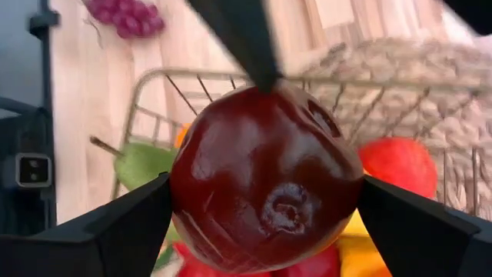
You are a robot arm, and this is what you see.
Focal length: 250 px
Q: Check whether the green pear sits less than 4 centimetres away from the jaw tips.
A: no
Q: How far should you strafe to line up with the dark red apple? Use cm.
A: 0.4 centimetres left
